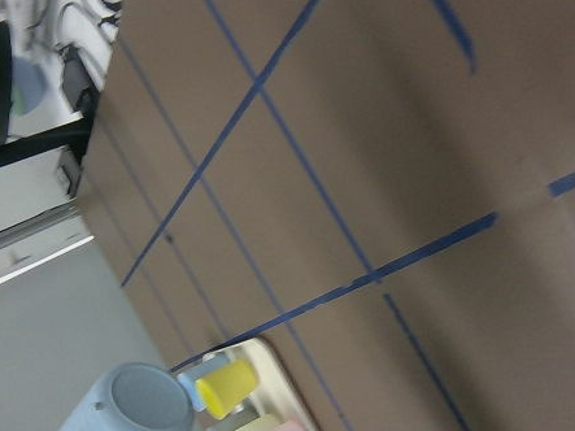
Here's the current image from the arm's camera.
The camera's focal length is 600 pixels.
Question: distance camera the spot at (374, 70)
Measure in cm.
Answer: ~51.4 centimetres.

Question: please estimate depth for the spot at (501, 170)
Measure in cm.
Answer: ~45.5 centimetres.

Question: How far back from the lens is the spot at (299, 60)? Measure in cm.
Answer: ~58.4 centimetres.

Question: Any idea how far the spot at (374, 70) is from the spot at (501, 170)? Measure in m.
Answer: ~0.136 metres.

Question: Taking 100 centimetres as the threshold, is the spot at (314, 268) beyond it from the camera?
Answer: No.

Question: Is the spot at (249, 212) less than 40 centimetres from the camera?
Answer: No.

